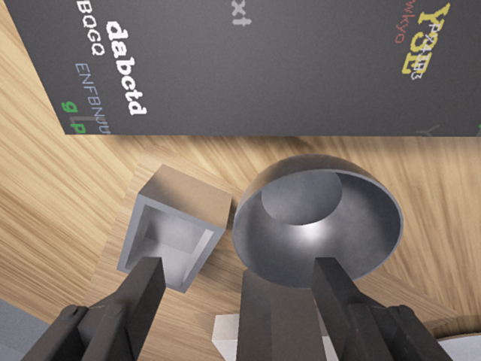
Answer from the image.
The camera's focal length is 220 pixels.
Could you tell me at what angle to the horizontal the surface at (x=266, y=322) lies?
approximately 90 deg
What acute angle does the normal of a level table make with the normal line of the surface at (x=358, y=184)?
approximately 58 deg
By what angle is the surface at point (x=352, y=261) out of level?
approximately 84 deg
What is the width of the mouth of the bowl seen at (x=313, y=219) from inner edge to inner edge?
approximately 85 mm
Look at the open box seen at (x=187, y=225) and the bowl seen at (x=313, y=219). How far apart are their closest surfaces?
approximately 5 mm
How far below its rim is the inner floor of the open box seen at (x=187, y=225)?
approximately 31 mm
